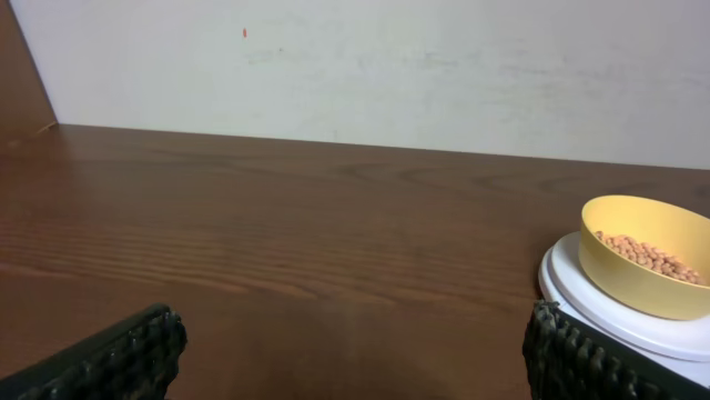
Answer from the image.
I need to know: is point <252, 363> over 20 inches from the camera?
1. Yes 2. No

2. No

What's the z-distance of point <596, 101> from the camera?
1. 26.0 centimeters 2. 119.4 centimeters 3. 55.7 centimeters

3. 55.7 centimeters

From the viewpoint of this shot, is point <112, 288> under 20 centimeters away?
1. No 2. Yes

1. No

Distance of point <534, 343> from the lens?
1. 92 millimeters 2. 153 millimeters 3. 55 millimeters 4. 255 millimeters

1. 92 millimeters

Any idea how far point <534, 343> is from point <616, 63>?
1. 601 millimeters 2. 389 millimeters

1. 601 millimeters

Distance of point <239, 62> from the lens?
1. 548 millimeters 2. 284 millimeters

1. 548 millimeters

